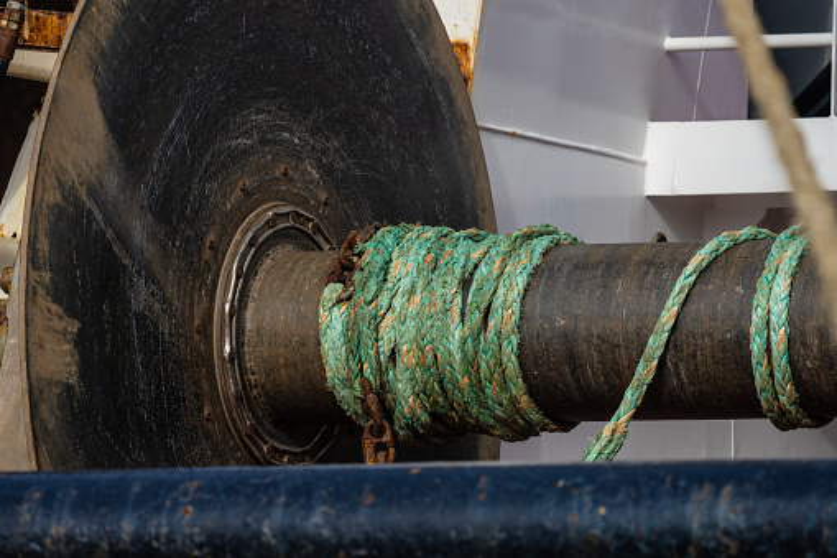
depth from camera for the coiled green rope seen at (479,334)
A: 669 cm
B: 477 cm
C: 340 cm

C: 340 cm

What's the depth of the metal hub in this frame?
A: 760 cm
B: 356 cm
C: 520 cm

B: 356 cm

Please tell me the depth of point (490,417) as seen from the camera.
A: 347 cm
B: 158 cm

A: 347 cm

